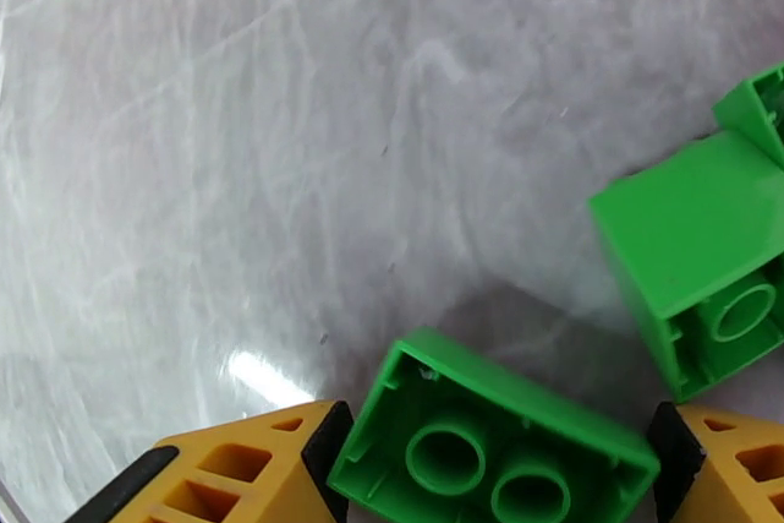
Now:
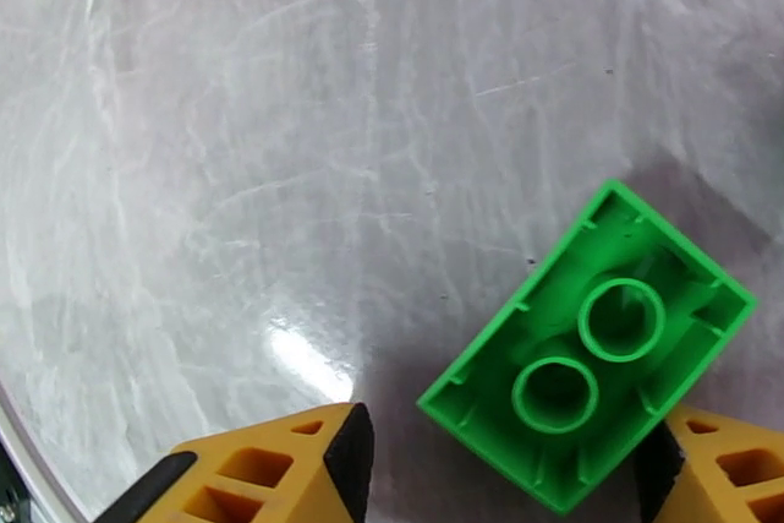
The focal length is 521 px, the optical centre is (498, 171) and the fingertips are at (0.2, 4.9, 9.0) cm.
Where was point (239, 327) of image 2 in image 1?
[123, 388]
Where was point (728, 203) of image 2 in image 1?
[512, 281]
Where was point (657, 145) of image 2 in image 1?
[432, 225]
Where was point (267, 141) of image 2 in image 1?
[123, 228]
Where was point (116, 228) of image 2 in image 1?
[32, 302]
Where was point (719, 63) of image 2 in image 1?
[501, 129]
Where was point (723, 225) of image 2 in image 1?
[508, 303]
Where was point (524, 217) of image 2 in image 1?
[314, 298]
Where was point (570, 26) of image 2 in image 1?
[350, 106]
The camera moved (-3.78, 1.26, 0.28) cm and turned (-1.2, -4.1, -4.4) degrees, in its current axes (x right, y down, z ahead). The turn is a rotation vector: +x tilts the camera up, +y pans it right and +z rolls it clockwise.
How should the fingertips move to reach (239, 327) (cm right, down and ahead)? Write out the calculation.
Same point in image 1: (123, 388)
Lens distortion: too large to triangulate
Depth by eye ≈ 10.7 cm
Right of the camera ≈ -6.1 cm
Down from the camera ≈ 3.7 cm
From the fingertips = (right, down, depth) − fingertips = (-6.1, 3.7, 10.7) − (0.2, 4.9, 9.0) = (-6.3, -1.2, 1.7) cm
Between the fingers? no
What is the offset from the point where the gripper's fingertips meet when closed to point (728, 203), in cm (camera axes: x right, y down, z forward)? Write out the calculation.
Same point in image 1: (512, 281)
Lens distortion: too large to triangulate
Depth by eye ≈ 9.6 cm
Right of the camera ≈ 4.6 cm
Down from the camera ≈ 0.6 cm
From the fingertips = (right, down, depth) − fingertips = (4.6, 0.6, 9.6) − (0.2, 4.9, 9.0) = (4.4, -4.3, 0.6) cm
Between the fingers? no
